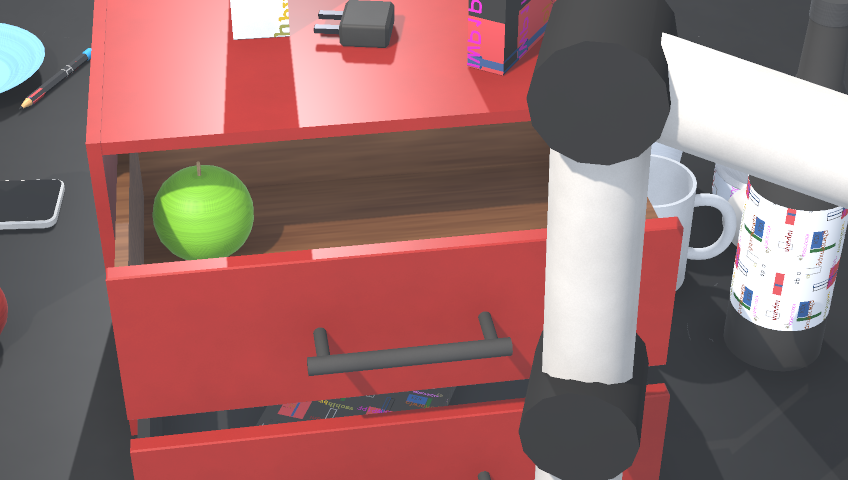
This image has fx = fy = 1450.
**Question:** From this vantage point, how far off is the bottle at (x=790, y=236) in centimeters? No need to be exact.
**Answer:** Approximately 104 cm

**Question:** Which is closest to the camera between the pencil at (x=56, y=79) and pixel (x=470, y=394)?
**Answer:** Pixel (x=470, y=394)

**Question:** what depth is the charger at (x=360, y=23) at
Answer in centimeters. No need to be exact.
**Answer:** Approximately 101 cm

**Question:** distance camera pixel (x=357, y=214)
Answer in centimeters. No need to be exact.
**Answer:** Approximately 106 cm

**Question:** Assess if pixel (x=715, y=37) is at a larger distance from the camera than pixel (x=399, y=145). (Y/N)
**Answer:** Y

**Question:** Report the depth value at pixel (x=371, y=470). Answer in centimeters. No need to be exact.
**Answer:** Approximately 92 cm

**Question:** Could you tell me how far apart the pencil at (x=56, y=79) and the charger at (x=360, y=23) really are in centimeters? No need to be exact.
**Answer:** Approximately 57 cm

**Question:** Work out how far pixel (x=238, y=138) is from the camera's viewpoint. Answer in centimeters. No need to be exact.
**Answer:** Approximately 93 cm

